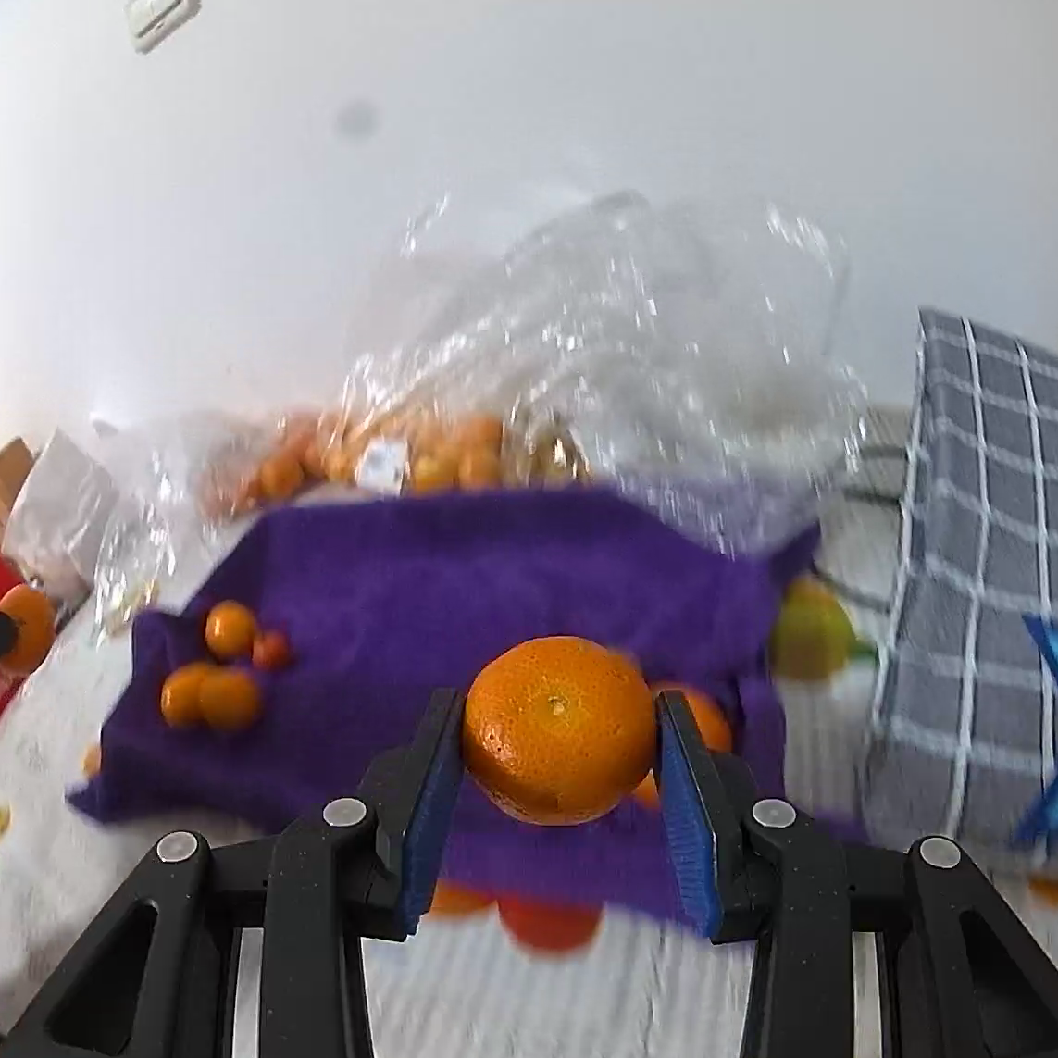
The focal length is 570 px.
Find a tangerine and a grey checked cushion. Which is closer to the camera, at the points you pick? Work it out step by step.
Tangerine: at (560, 716), depth ~ 10.3 cm
Grey checked cushion: at (1039, 512), depth ~ 21.3 cm
Comparison: 10.3 < 21.3
Closer to the camera: tangerine
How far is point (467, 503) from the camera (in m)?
0.334
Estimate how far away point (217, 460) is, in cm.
42.1
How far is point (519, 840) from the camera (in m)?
0.163
